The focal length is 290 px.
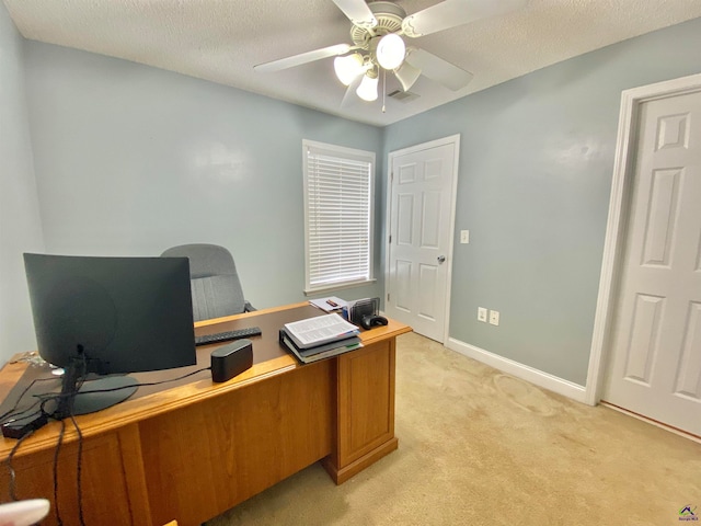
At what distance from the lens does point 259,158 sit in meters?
2.62

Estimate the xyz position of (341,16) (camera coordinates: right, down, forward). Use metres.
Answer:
(-0.05, -1.33, 1.57)

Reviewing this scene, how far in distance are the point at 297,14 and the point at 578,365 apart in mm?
2868

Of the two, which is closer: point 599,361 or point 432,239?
point 599,361

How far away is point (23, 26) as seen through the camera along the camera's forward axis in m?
1.64

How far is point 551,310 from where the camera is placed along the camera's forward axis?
220 centimetres

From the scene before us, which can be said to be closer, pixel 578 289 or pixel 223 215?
pixel 578 289

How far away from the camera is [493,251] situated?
2500mm

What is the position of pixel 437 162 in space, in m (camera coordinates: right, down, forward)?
(0.86, -0.99, 2.85)

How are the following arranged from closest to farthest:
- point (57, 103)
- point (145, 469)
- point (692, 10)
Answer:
point (145, 469)
point (692, 10)
point (57, 103)

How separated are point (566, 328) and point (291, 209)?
2.50m

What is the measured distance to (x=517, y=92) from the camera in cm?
224

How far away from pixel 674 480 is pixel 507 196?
1.91 m

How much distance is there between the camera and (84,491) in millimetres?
842

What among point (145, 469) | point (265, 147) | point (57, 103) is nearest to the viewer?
point (145, 469)

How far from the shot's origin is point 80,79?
6.20ft

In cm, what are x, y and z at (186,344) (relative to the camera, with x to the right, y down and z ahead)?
(-49, 25, 87)

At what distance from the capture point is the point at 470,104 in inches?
100

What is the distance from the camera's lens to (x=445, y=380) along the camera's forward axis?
7.67ft

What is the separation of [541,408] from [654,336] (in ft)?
2.71

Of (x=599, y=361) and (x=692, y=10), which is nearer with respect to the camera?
(x=692, y=10)

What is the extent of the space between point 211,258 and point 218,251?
0.22ft

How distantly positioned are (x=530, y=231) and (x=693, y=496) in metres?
1.63
